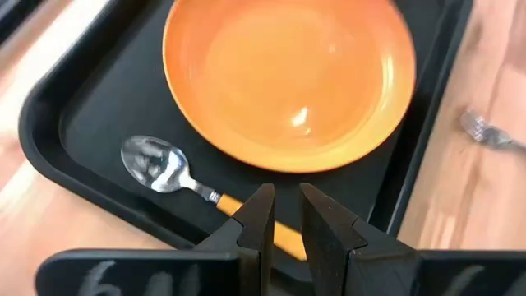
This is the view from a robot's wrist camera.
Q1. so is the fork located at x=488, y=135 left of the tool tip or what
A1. No.

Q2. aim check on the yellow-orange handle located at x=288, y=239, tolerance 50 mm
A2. No.

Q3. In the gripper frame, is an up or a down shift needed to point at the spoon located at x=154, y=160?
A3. Down.

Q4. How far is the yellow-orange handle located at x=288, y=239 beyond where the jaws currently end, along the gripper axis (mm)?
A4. Around 103 mm.

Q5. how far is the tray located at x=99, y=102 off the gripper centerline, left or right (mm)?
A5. 176 mm left.

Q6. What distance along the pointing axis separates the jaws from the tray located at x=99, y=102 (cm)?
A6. Around 16.7 cm.

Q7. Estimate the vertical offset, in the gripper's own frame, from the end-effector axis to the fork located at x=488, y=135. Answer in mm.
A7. 30 mm down.

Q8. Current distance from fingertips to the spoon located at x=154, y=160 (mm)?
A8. Around 170 mm.

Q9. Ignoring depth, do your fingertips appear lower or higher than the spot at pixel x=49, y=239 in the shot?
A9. Higher.

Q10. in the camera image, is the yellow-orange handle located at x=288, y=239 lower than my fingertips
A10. Yes.

